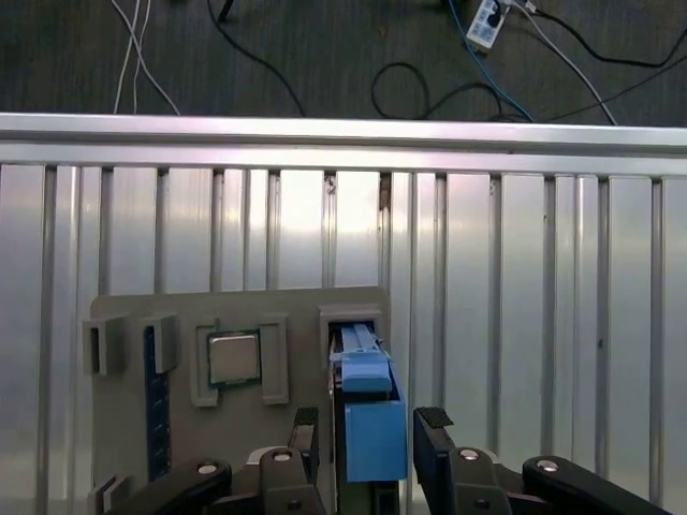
How far off is the small square silver chip at (234, 356) from whoever took this picture (mm)?
283
How far away from the viewer does point (103, 263) sit (mm)?
304
Straight-line distance, the floor at (430, 64) to the small square silver chip at (234, 356) (mm)?
1100
depth of the floor at (430, 64)
Report lengths in mm.
1150
Is the holder plate at (129, 428) less than 100 mm out from the lens? Yes or no?
no
distance from point (103, 263) to the holder plate at (129, 428) (mm)?
117
the depth at point (525, 229) (mm)?
308
